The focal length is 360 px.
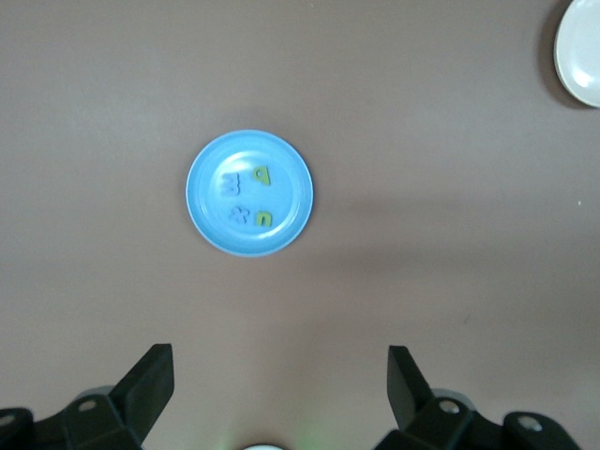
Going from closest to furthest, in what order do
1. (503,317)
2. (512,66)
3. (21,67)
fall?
(21,67)
(512,66)
(503,317)

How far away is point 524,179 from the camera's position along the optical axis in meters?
0.635

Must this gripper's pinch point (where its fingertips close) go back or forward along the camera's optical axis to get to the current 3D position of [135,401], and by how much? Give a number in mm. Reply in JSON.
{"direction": "back", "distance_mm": 46}

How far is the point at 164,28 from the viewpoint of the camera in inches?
21.37

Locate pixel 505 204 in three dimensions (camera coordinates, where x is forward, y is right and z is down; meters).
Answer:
(0.641, 0.360, -0.043)

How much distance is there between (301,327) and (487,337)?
357 mm

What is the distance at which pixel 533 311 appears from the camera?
2.249 feet

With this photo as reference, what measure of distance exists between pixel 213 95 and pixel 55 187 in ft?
0.952

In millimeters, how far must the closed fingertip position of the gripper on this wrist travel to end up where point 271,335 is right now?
505

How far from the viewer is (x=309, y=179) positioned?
57.5 centimetres

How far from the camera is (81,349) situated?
2.055ft

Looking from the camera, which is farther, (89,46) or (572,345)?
(572,345)

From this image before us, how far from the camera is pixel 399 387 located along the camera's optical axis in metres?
0.131

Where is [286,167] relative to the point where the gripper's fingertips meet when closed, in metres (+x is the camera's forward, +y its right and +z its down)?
(0.426, -0.017, -0.162)

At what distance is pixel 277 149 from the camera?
0.579 m

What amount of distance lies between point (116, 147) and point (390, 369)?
0.568 metres

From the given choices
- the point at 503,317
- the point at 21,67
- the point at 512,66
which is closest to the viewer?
the point at 21,67

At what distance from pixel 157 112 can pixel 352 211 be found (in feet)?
1.152

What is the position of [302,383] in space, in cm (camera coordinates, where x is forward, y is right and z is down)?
(67.4, -0.1, 28.8)

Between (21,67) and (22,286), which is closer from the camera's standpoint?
(21,67)

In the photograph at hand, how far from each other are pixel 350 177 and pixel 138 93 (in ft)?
1.177

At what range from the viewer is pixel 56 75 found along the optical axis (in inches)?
21.36

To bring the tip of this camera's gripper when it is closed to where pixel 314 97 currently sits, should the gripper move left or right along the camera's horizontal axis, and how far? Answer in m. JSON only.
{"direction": "right", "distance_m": 0.029}

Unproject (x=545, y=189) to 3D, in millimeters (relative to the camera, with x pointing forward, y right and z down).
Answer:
(641, 431, -70)

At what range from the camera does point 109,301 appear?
0.614 m

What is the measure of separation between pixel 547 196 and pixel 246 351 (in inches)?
23.86
